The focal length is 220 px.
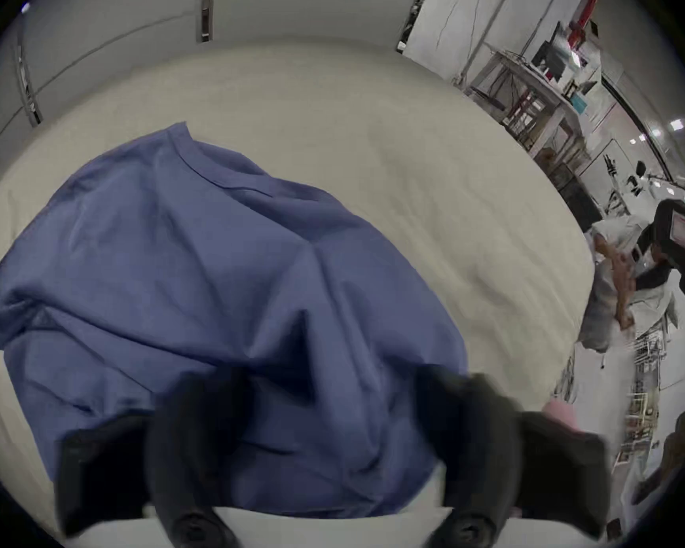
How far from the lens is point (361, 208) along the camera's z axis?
0.179m

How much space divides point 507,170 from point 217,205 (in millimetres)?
457

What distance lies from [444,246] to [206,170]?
0.676 ft

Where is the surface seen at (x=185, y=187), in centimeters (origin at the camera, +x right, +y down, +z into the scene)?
(-10.6, -5.8, 12.0)

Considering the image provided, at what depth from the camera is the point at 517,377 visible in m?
0.159

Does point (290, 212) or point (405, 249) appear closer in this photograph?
point (290, 212)

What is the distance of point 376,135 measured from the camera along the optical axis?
0.752ft

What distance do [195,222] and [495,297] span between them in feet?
0.822

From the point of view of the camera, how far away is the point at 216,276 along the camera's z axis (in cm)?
10.1

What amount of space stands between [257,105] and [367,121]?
0.453 feet

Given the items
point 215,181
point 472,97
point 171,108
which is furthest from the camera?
point 472,97

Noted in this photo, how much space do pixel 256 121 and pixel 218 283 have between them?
19.4 centimetres

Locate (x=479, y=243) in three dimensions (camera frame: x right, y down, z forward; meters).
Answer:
(0.142, -0.030, 0.205)

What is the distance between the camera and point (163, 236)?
10.8 cm

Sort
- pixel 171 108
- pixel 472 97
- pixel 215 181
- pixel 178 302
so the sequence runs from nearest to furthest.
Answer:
pixel 178 302, pixel 215 181, pixel 171 108, pixel 472 97

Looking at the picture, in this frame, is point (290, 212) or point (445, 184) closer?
point (290, 212)

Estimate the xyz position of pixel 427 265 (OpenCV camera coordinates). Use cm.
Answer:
(7.0, -0.7, 17.6)

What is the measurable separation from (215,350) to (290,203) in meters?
0.098

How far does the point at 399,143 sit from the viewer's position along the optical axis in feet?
0.772

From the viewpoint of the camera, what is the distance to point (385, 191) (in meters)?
0.194

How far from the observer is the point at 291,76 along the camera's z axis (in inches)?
10.14

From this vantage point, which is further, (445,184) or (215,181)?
(445,184)

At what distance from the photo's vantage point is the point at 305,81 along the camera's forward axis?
257 mm
